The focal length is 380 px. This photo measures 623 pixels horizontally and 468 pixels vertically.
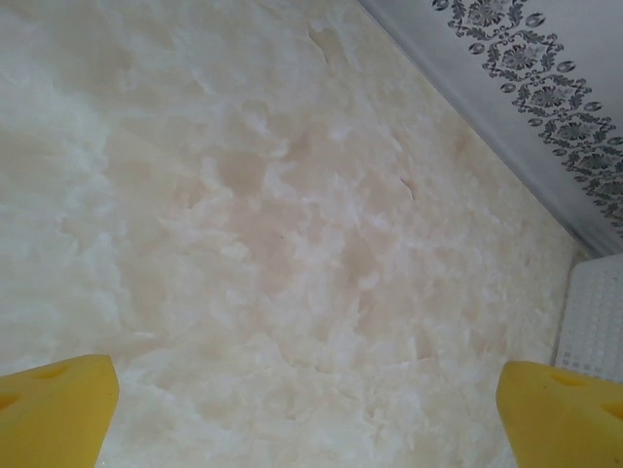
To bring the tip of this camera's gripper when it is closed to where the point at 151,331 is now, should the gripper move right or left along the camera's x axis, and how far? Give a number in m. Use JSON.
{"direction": "left", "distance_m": 0.106}

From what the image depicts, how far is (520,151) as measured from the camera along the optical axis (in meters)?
0.471

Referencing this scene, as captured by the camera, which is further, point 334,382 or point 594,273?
point 594,273

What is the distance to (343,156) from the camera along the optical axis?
0.344 metres

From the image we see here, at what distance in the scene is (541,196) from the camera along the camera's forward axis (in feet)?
1.679

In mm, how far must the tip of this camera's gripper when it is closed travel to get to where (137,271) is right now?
198

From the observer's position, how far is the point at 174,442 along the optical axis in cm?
26.7

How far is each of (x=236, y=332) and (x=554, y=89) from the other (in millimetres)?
387

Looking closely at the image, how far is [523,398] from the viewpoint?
0.085 meters

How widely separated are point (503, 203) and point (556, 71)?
0.515 feet

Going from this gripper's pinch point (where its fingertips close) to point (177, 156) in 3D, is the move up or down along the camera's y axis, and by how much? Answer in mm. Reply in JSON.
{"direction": "up", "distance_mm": 91}

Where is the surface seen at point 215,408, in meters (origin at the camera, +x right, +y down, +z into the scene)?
(-0.066, 0.126, 0.282)

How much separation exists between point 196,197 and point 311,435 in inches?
8.62

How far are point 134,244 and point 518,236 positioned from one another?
1.469ft

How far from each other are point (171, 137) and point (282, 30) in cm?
13.3

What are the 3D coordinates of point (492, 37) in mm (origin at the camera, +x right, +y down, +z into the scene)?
(177, -189, 359)

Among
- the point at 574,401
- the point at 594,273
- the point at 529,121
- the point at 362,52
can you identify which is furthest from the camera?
the point at 594,273

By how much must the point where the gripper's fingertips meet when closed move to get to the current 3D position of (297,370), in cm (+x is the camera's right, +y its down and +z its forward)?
(-0.7, 7.6, 22.4)

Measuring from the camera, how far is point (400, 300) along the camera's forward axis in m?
0.378

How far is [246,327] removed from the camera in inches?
11.63

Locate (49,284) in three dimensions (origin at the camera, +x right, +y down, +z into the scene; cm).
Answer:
(-15.6, 2.9, 23.1)

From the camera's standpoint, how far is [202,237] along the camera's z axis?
0.916ft

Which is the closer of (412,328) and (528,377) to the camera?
(528,377)

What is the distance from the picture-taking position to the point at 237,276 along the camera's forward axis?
29.2cm

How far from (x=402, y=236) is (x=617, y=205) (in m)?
0.339

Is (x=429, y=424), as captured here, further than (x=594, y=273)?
No

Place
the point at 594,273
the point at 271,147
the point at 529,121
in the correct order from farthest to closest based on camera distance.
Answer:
the point at 594,273 → the point at 529,121 → the point at 271,147
